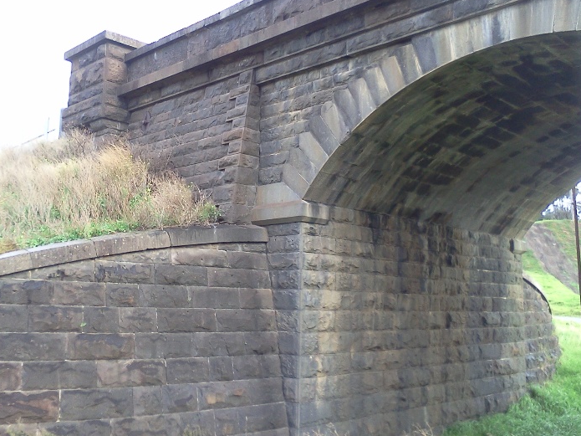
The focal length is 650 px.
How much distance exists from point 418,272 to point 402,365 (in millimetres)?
1505

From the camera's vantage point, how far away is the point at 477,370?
11132mm

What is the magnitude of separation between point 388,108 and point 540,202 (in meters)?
6.50

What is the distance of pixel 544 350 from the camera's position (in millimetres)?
13331

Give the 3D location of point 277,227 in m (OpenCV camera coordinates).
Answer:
(-0.18, 0.12, 8.70)

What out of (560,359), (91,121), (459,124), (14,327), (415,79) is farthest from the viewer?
(560,359)

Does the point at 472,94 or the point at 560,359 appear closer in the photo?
the point at 472,94

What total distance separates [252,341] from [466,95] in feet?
13.4

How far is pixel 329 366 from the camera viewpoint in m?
8.37

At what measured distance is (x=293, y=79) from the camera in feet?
29.0

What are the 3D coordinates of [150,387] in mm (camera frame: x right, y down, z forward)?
(-1510, 1834, 7067)

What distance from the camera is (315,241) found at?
8.57m

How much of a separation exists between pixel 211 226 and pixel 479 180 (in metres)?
4.88

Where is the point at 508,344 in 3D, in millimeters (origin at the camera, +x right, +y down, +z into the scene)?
(4016, 2323, 12099)

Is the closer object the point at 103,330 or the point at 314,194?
the point at 103,330

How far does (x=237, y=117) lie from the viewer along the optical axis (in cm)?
924

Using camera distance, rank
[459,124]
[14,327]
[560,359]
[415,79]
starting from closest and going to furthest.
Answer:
[14,327] < [415,79] < [459,124] < [560,359]

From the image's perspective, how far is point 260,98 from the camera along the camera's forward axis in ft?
30.4

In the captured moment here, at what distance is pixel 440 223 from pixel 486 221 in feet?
5.11

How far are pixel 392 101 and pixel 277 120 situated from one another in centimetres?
187

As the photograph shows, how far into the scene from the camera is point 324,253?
28.3 feet

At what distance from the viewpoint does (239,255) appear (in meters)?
8.48

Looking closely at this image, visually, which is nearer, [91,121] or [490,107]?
[490,107]
